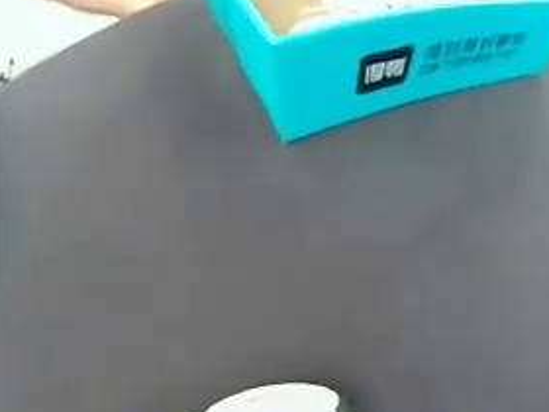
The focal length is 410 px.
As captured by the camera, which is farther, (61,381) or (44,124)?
(44,124)

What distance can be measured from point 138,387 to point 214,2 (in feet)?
1.445

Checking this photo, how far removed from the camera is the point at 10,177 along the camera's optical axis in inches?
17.66

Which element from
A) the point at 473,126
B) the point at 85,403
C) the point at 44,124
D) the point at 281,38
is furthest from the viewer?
the point at 44,124

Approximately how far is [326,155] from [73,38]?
1237 millimetres

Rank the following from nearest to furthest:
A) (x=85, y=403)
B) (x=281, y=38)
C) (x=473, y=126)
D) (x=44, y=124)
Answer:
(x=281, y=38) < (x=85, y=403) < (x=473, y=126) < (x=44, y=124)

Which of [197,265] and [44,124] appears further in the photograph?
[44,124]

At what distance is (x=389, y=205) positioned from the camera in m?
0.384

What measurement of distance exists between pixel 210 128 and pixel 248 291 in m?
0.184

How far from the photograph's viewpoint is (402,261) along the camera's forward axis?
14.11 inches

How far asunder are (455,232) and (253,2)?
1.303 feet

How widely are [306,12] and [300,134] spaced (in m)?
0.138

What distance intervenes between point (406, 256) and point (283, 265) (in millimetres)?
113

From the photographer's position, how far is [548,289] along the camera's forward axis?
1.094ft

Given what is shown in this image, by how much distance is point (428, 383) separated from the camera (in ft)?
1.017

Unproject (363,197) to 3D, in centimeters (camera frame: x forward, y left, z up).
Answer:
(38.9, -8.4, 1.0)

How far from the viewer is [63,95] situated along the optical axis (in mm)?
495

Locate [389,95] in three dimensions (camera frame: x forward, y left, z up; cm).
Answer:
(40.3, -11.4, 11.7)

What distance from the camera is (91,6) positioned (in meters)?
0.818

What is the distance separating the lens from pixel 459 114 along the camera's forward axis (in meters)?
0.425

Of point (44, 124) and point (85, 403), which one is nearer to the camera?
point (85, 403)

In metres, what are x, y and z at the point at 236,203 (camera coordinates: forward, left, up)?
(0.398, 0.037, 0.003)

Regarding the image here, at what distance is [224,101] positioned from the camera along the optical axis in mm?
453
